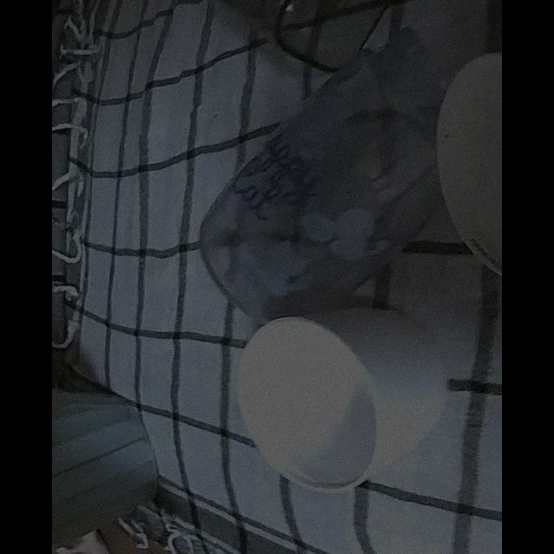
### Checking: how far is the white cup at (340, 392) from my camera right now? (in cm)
20.8 cm

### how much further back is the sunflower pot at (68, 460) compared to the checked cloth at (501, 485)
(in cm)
13.5 cm

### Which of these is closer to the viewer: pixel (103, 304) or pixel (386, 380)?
pixel (386, 380)

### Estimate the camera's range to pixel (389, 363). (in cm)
18.2 cm

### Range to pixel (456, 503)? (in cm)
21.6 cm

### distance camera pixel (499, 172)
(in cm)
9.9 cm

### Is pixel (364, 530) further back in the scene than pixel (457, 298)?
yes

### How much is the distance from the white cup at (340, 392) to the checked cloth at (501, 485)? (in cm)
8.1 cm

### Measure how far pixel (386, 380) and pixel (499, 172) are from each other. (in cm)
9.6 cm

